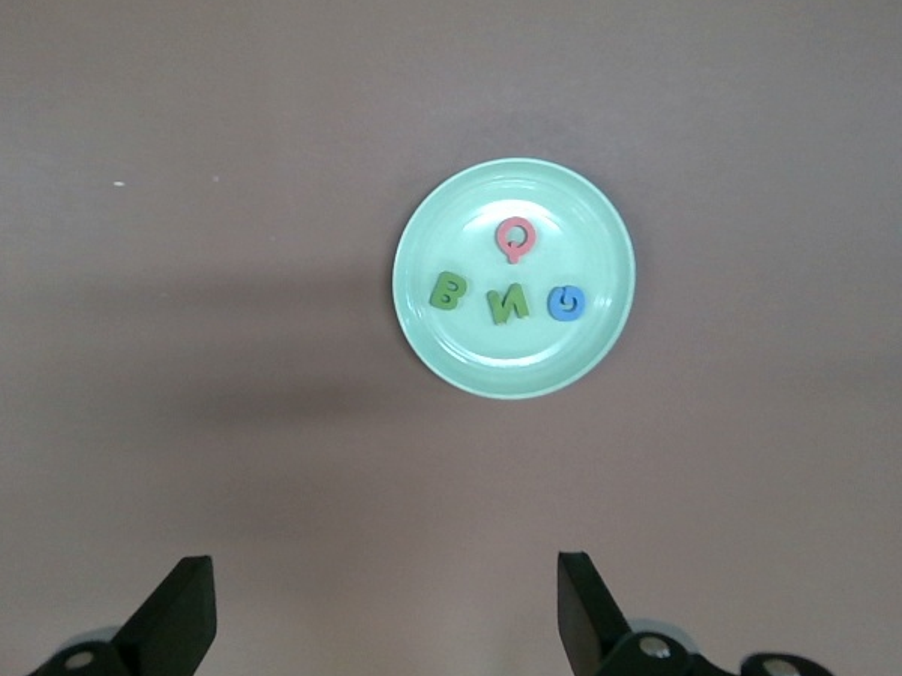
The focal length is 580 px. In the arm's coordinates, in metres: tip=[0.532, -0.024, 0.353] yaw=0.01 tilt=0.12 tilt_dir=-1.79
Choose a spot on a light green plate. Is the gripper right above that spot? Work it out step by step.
Light green plate: pixel (499, 338)
Where the gripper would land: (418, 332)
Gap right in the picture ≈ 0.070 m
Gap up in the picture ≈ -0.009 m
Picture right, in the arm's axes = (cos(yaw), sin(yaw)) = (cos(0.01), sin(0.01)) = (1.000, 0.010)
Picture up, in the arm's axes = (-sin(yaw), cos(yaw)) = (-0.010, 1.000)
Move = gap right * picture right + gap up * picture up = 0.070 * (1.000, 0.010) + (-0.009) * (-0.010, 1.000) = (0.070, -0.008) m
Goal = tip + move = (0.532, -0.024) + (0.070, -0.008) = (0.602, -0.032) m
Distance to move = sqrt(0.070^2 + (-0.008)^2) = 0.070 m
Lined up (within 0.02 m)? 0.070 >= 0.02, so no
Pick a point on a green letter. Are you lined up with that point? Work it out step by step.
Green letter: pixel (453, 286)
Where the gripper would land: (418, 332)
Gap right in the picture ≈ 0.029 m
Gap up in the picture ≈ 0.038 m
Picture right, in the arm's axes = (cos(yaw), sin(yaw)) = (cos(0.01), sin(0.01)) = (1.000, 0.010)
Picture up, in the arm's axes = (-sin(yaw), cos(yaw)) = (-0.010, 1.000)
Move = gap right * picture right + gap up * picture up = 0.029 * (1.000, 0.010) + 0.038 * (-0.010, 1.000) = (0.029, 0.038) m
Goal = tip + move = (0.532, -0.024) + (0.029, 0.038) = (0.561, 0.014) m
Distance to move = sqrt(0.029^2 + 0.038^2) = 0.048 m
Lined up (within 0.02 m)? 0.048 >= 0.02, so no
